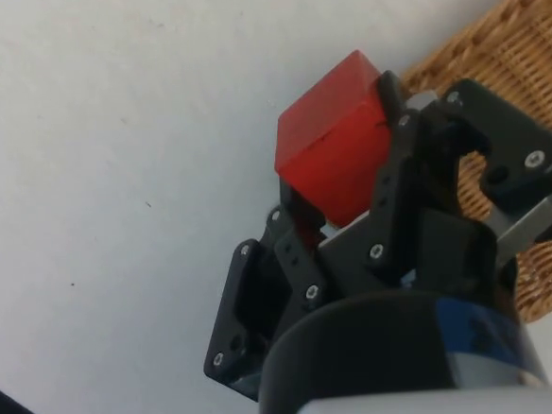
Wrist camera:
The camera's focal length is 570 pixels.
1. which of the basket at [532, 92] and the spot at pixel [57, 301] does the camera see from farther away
the spot at pixel [57, 301]
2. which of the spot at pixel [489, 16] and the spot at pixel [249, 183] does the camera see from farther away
the spot at pixel [249, 183]
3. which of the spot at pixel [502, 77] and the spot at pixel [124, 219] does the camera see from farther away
the spot at pixel [124, 219]
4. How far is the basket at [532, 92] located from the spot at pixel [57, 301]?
15.9 inches
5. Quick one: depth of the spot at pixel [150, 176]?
16.4 inches
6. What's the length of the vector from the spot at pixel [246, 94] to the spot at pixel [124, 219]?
5.7 inches
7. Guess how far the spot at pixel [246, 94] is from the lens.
14.8 inches
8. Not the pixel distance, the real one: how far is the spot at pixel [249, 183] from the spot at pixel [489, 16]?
7.8 inches
